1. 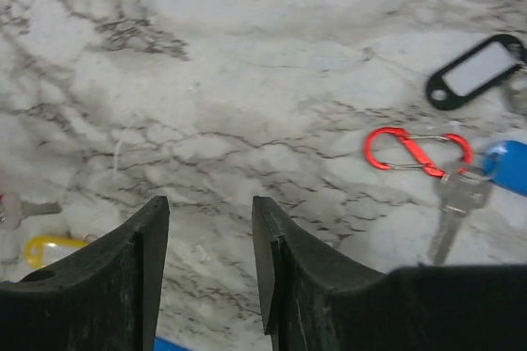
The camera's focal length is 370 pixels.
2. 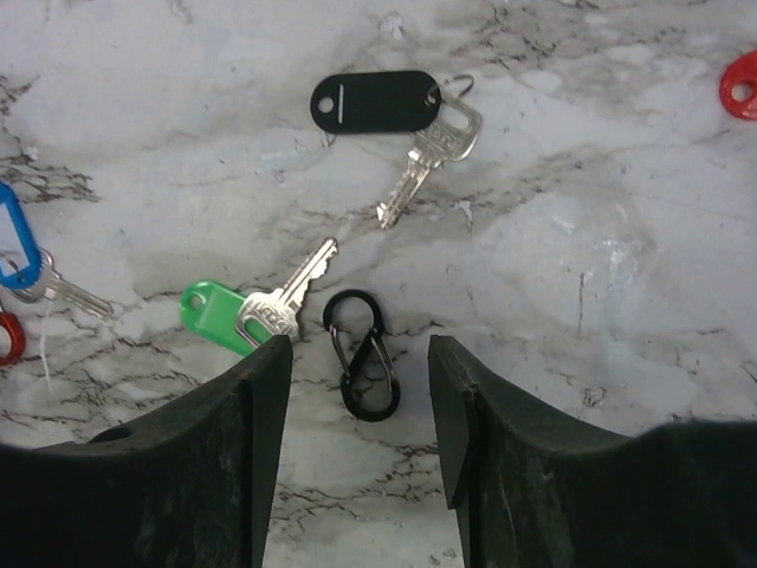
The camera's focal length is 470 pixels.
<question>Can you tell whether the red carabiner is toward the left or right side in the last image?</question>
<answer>left</answer>
